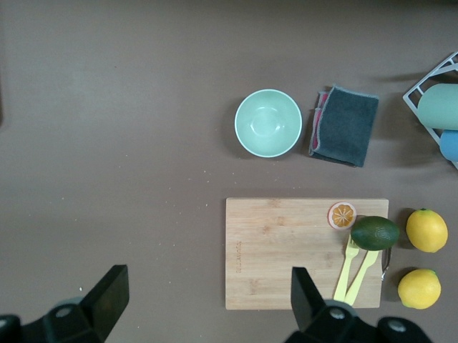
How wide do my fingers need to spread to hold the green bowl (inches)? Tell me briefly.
About 4.7 inches.
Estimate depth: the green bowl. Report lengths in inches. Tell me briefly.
Depth: 20.8 inches.
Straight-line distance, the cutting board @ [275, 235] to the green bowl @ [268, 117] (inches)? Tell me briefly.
Estimated: 9.3 inches.
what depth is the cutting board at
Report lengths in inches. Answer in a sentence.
The depth is 22.1 inches.
